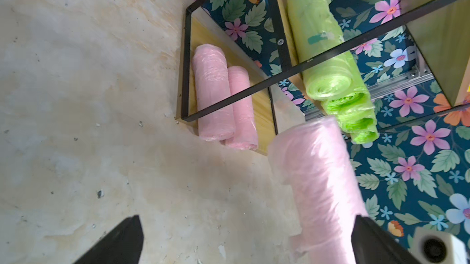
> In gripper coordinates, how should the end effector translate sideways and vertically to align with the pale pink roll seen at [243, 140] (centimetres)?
Move the gripper 1.3cm to the left and 12.0cm down.
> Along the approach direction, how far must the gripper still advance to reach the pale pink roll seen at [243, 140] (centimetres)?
Roughly 22.3cm ahead of the tips.
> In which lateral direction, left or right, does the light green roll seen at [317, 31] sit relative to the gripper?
The answer is right.
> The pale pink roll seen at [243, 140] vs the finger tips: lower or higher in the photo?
The pale pink roll seen at [243, 140] is higher in the photo.
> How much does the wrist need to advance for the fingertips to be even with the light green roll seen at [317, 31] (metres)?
Roughly 0.197m.
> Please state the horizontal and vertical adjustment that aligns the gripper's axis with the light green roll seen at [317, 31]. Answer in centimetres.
Shift 7.4cm to the right and 3.9cm up.
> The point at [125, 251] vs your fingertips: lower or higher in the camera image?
The point at [125, 251] is lower in the camera image.
